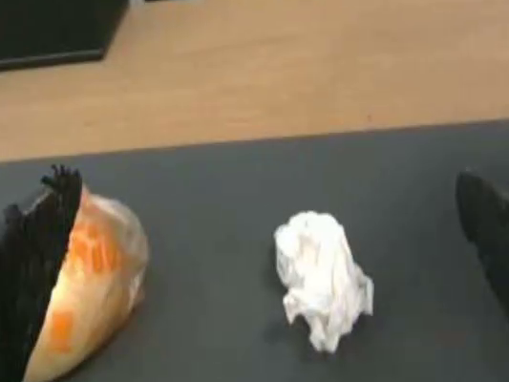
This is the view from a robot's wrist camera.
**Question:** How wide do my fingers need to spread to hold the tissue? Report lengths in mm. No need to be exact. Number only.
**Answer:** 38

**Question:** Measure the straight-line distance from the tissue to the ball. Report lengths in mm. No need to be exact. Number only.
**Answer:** 115

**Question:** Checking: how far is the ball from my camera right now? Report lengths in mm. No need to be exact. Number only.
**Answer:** 228

